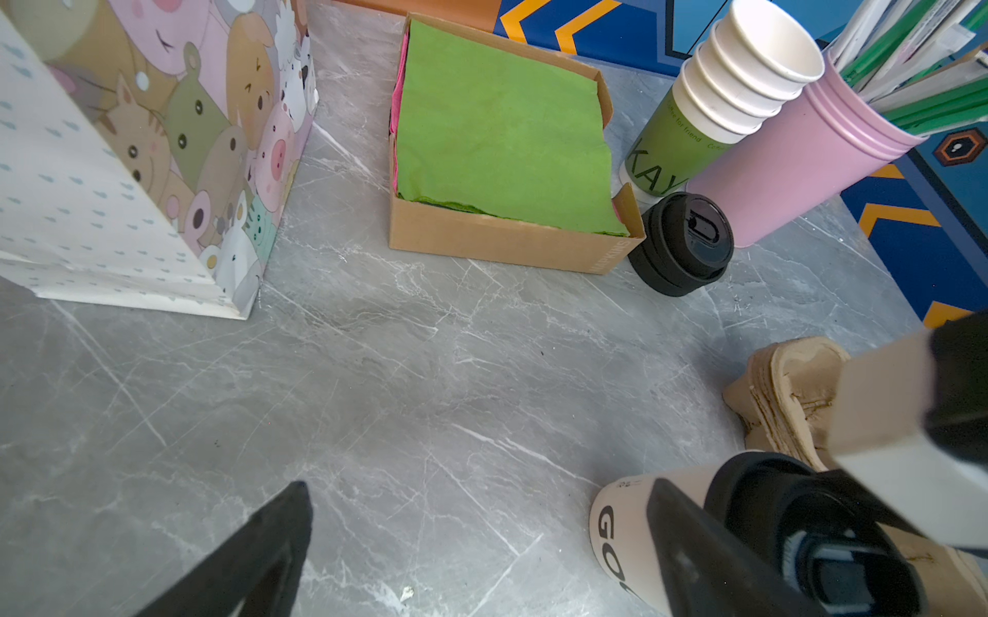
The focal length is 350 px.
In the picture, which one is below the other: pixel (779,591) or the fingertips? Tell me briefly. Pixel (779,591) appears below the fingertips in the picture.
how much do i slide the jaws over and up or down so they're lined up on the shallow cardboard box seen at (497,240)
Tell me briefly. Roughly 11 millimetres to the right and 5 millimetres up.
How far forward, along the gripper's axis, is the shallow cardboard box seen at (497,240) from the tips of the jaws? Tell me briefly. About 203 millimetres along the axis.
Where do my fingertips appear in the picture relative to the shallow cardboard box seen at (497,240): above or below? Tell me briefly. In the picture, the fingertips are below the shallow cardboard box seen at (497,240).
